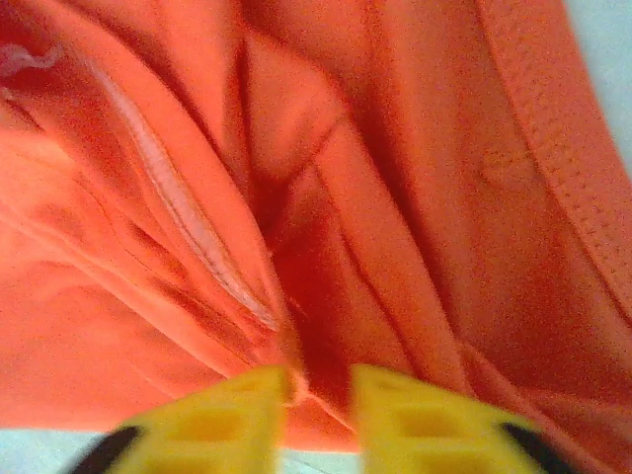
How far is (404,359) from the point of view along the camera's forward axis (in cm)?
9.1

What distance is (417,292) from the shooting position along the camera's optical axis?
0.09 meters

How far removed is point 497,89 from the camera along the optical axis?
0.08 metres

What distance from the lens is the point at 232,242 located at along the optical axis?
10.3 cm

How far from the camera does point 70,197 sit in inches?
4.94

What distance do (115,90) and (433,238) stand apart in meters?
0.09

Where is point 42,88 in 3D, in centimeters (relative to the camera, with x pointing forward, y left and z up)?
(11.2, 7.8, 4.4)

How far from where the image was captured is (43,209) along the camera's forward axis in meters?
0.13

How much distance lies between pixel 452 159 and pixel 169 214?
7.4 centimetres

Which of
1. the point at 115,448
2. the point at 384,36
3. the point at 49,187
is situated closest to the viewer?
the point at 115,448

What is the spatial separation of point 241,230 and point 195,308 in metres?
0.03

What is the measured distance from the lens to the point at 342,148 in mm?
87

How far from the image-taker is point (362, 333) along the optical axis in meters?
0.09

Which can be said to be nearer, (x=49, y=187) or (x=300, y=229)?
(x=300, y=229)

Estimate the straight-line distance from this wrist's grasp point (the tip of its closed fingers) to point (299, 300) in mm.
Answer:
21

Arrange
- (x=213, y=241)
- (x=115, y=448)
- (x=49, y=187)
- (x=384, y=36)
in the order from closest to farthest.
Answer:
(x=115, y=448) < (x=384, y=36) < (x=213, y=241) < (x=49, y=187)

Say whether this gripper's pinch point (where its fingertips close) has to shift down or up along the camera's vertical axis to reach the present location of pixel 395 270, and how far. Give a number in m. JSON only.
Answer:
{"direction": "up", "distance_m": 0.028}

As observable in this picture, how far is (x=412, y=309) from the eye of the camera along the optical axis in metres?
0.09

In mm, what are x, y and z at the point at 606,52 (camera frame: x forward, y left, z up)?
(71, -55, 34)

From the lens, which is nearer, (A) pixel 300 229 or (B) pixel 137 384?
(A) pixel 300 229

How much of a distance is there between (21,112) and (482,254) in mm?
135

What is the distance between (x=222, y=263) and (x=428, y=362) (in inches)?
2.27

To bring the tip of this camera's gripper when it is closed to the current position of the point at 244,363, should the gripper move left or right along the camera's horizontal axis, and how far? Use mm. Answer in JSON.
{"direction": "left", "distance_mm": 22}

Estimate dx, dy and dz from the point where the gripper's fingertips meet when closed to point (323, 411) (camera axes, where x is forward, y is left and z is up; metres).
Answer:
(0.019, -0.002, -0.015)

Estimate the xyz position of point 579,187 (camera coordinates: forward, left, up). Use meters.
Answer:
(0.078, -0.055, 0.010)

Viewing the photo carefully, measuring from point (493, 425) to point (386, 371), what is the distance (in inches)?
1.02
